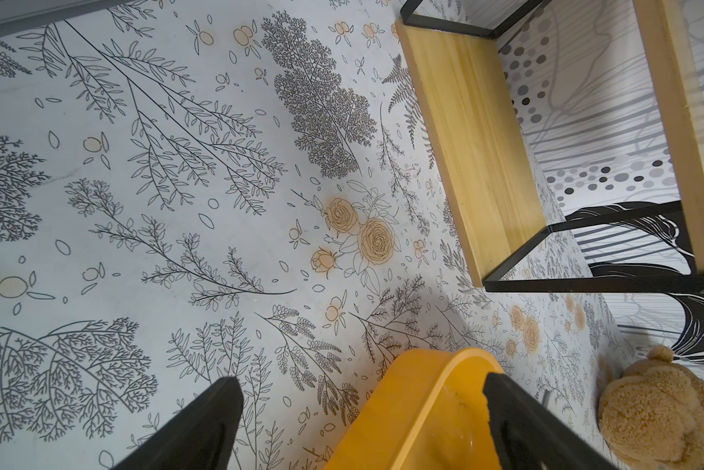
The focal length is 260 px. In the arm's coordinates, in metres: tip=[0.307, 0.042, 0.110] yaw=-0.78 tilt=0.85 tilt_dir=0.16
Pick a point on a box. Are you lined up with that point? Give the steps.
Box: pixel (421, 406)
Spot straight below the gripper: (273, 342)
Gap right in the image ≈ 0.071 m
Gap up in the image ≈ -0.033 m
Image right, in the arm's axes = (cos(yaw), sin(yaw)) = (cos(-0.78), sin(-0.78)) = (0.711, -0.703)
Image up, in the arm's axes = (-sin(yaw), cos(yaw)) = (0.703, 0.711)
Move = gap right × image right + gap up × image up = 0.071 × (0.711, -0.703) + (-0.033) × (0.703, 0.711) = (0.027, -0.073) m
Goal = tip + move = (0.307, 0.042) + (0.027, -0.073) = (0.334, -0.031) m
Distance to move = √(0.027² + (-0.073)²) = 0.078 m
Lined up (within 0.02 m)? 0.078 ≥ 0.02, so no
